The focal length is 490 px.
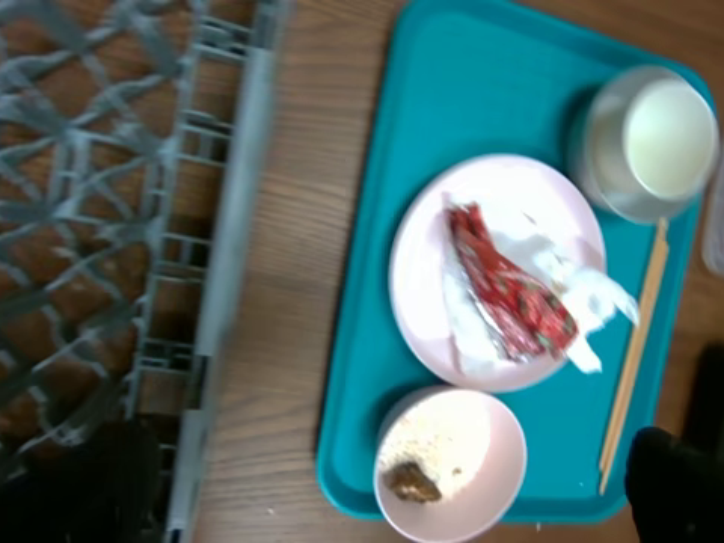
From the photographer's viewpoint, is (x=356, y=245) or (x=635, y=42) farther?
(x=635, y=42)

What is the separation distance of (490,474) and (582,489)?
4.70 inches

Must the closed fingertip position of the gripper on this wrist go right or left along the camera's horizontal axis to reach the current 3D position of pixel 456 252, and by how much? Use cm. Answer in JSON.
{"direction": "right", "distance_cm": 6.4}

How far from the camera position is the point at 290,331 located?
368mm

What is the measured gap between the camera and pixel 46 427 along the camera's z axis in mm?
324

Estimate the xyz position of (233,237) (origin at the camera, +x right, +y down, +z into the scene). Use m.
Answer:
(-0.065, -0.017, 0.255)

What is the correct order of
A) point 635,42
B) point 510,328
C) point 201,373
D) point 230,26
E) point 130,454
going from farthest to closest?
1. point 635,42
2. point 510,328
3. point 230,26
4. point 201,373
5. point 130,454

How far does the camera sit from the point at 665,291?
1.397 ft

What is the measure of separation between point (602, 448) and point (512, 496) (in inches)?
5.06

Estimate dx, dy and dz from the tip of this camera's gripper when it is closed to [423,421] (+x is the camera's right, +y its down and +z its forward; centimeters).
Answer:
(4.2, 8.2, 28.1)

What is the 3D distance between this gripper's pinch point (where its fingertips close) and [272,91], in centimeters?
26.0

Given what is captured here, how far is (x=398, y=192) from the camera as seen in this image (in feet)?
1.221

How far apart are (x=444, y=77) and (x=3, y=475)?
402 mm

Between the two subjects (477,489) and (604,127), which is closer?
(604,127)

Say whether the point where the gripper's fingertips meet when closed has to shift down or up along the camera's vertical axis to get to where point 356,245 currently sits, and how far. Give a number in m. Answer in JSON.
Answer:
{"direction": "up", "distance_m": 0.053}

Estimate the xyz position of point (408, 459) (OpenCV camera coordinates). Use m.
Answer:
(0.036, 0.145, 0.375)

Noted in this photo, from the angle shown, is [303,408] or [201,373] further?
[303,408]

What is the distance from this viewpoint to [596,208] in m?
0.411

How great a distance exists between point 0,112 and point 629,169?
395 mm

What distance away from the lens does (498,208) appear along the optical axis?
380 millimetres

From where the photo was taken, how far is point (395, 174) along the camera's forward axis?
370 mm

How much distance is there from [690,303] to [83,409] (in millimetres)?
511

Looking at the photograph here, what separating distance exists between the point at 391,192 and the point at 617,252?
0.214 metres

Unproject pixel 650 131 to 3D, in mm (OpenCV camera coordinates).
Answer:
(195, -94, 317)

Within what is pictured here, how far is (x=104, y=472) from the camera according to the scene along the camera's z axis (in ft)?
0.265

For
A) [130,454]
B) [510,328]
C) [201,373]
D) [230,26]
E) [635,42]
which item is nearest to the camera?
[130,454]

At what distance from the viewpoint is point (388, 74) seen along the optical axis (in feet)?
1.145
